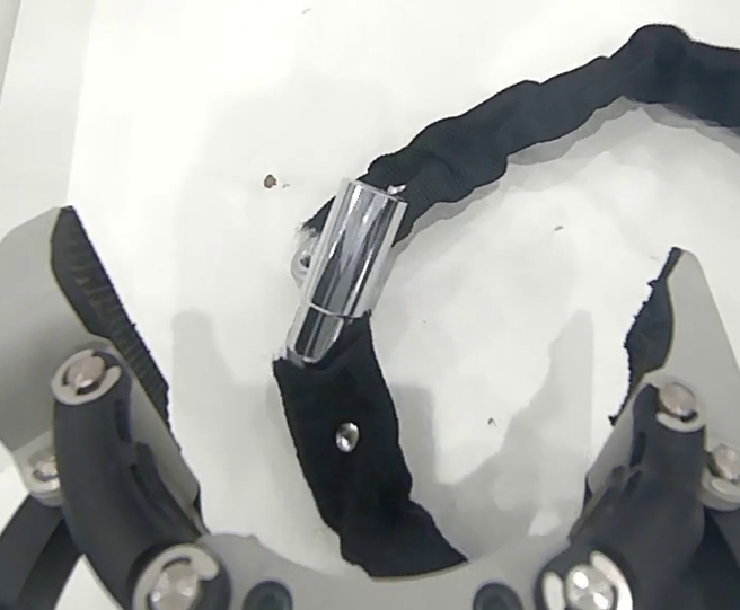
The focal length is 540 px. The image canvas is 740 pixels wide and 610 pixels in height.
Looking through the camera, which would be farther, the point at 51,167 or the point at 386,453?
the point at 51,167

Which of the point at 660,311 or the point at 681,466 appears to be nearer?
the point at 681,466

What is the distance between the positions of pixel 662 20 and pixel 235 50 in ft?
0.547

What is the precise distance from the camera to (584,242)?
0.556ft

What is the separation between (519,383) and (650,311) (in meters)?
0.058

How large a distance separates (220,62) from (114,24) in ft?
0.173

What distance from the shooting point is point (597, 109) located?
16.4cm

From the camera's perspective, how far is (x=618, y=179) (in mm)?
173

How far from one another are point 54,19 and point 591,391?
0.819ft

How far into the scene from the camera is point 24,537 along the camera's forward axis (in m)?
0.082

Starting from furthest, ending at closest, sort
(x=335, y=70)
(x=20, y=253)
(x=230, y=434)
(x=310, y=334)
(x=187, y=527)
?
(x=335, y=70) → (x=230, y=434) → (x=310, y=334) → (x=20, y=253) → (x=187, y=527)

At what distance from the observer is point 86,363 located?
0.285ft

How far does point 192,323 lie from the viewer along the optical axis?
0.175 m

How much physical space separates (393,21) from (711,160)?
12.6cm

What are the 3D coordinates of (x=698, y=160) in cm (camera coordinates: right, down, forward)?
(11.2, -4.8, 17.2)

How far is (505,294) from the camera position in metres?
0.168

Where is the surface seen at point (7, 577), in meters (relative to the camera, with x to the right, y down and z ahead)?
(-0.050, 0.038, 0.079)

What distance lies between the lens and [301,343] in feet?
0.477

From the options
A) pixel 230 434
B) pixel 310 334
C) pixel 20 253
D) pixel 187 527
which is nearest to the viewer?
pixel 187 527

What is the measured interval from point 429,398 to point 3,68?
21.0cm

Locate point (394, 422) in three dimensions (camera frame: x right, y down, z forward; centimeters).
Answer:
(0.7, 3.1, 15.0)

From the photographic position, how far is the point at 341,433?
0.146 metres
